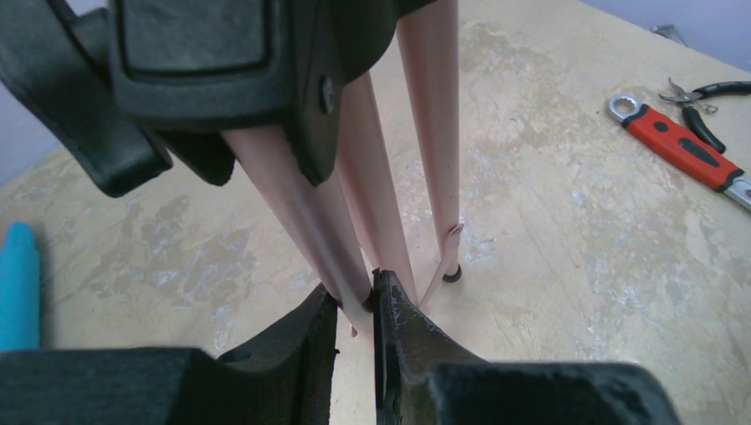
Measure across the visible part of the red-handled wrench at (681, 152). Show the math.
True size ≈ 3.6 cm
Endpoints: (673, 165), (694, 135)
Size in the image = √((694 - 673)² + (165 - 135)²) = 37 px
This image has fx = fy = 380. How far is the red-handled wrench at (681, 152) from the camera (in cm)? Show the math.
Depth = focal length × true size / size in the image = 380 × 3.6 / 37 = 37.0 cm
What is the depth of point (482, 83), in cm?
43.4
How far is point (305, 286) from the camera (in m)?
0.354
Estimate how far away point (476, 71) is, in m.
0.442
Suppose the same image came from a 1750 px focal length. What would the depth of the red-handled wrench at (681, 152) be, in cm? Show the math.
Depth = focal length × true size / size in the image = 1750 × 3.6 / 37 = 170.3 cm
